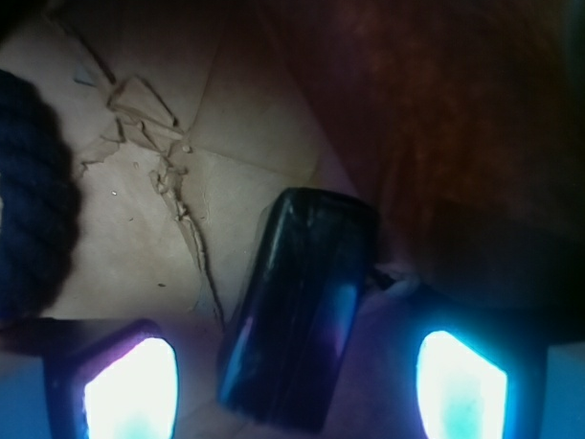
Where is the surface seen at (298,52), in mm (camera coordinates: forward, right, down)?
(99, 2, -52)

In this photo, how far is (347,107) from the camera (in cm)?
10.1

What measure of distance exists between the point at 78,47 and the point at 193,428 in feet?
0.41

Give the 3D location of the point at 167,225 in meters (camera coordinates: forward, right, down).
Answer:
(0.094, -0.038, 0.002)

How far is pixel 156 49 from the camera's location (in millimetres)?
92

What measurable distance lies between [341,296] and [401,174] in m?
0.05

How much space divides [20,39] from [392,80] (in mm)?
114

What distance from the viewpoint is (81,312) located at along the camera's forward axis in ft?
0.29

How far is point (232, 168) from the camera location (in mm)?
98

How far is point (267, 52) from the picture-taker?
0.323 feet

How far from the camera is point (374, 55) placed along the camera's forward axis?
0.10 m

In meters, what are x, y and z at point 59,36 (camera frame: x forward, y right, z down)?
(0.086, -0.069, -0.055)

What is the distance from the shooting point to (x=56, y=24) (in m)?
0.09

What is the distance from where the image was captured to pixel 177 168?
94 millimetres

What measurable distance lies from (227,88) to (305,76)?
25 millimetres

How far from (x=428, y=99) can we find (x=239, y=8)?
0.07 meters

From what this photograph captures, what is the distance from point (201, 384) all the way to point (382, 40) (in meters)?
0.12

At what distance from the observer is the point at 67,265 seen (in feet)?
0.29
